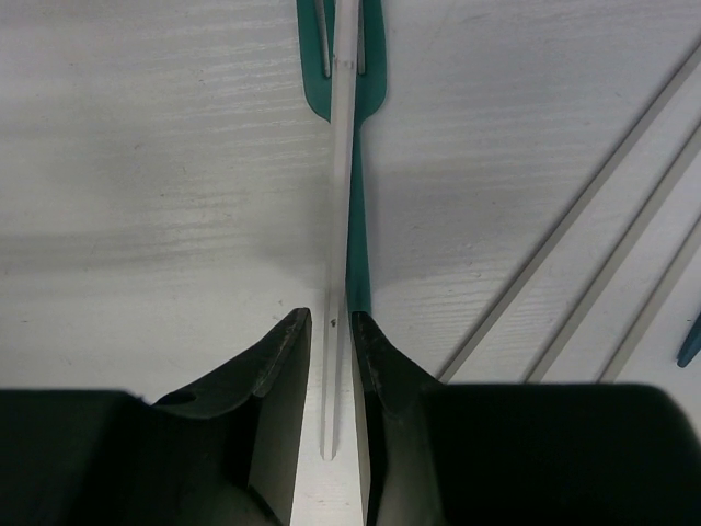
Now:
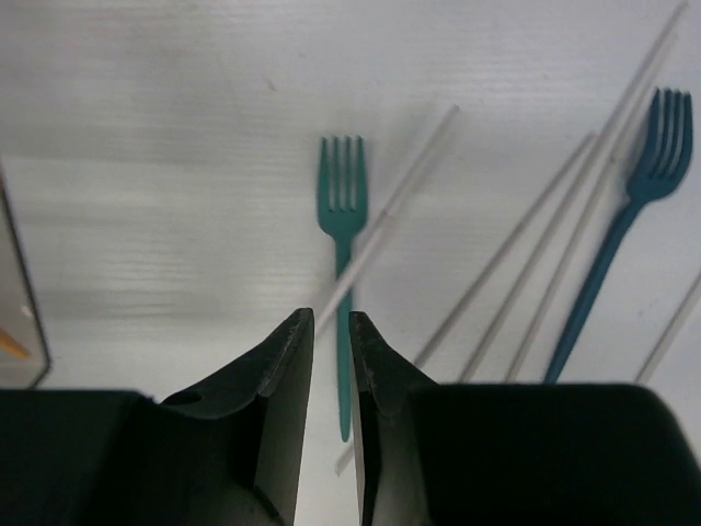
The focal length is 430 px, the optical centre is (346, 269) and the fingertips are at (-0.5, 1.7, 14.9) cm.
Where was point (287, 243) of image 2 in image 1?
[268, 139]
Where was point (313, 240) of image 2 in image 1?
[306, 129]
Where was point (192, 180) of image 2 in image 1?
[115, 44]
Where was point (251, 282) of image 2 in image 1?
[228, 203]
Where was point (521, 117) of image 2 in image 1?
out of view
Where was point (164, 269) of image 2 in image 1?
[112, 192]
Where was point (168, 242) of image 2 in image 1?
[106, 150]
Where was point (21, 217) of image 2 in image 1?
out of view
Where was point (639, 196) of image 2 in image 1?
out of view
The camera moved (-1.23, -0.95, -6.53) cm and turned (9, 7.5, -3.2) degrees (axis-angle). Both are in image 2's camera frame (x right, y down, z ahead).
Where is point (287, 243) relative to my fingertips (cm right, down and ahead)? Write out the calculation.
Match in image 1: (268, 139)
Lens distortion: small
Without the rotation = (268, 139) rotated by (-9, -7.5, 3.2) degrees = (218, 201)
Disparity in x = 218 - 287 = -69 px
Pixels from centre = 218 - 346 = -128 px
Depth = (focal length × move right - pixels from centre × move ahead) / disparity = (430 × (-1.23) - (-128) × (-6.53)) / (-69) = (-528.9 - 835.84) / (-69) = -1364.74 / (-69) = 19.8 cm
Right of the camera = (x - centre x) × depth / focal length = (287 - 346) × 19.8 / 430 = -2.7 cm
Down from the camera = (y - centre y) × depth / focal length = (243 - 269) × 19.8 / 430 = -1.2 cm
From the fingertips = (right, down, depth) - fingertips = (-2.7, -1.2, 19.8) - (-0.5, 1.7, 14.9) = (-2.2, -2.9, 4.9) cm
Between the fingers? no
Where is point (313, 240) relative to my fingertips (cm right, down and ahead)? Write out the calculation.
Match in image 1: (306, 129)
Lens distortion: small
Without the rotation = (306, 129) rotated by (-9, -7.5, 3.2) degrees = (257, 195)
Disparity in x = 257 - 313 = -56 px
Pixels from centre = 257 - 346 = -89 px
Depth = (focal length × move right - pixels from centre × move ahead) / disparity = (430 × (-1.23) - (-89) × (-6.53)) / (-56) = (-528.9 - 581.17) / (-56) = -1110.07 / (-56) = 19.8 cm
Right of the camera = (x - centre x) × depth / focal length = (313 - 346) × 19.8 / 430 = -1.5 cm
Down from the camera = (y - centre y) × depth / focal length = (240 - 269) × 19.8 / 430 = -1.3 cm
From the fingertips = (right, down, depth) - fingertips = (-1.5, -1.3, 19.8) - (-0.5, 1.7, 14.9) = (-1.0, -3.0, 4.9) cm
Between the fingers? no
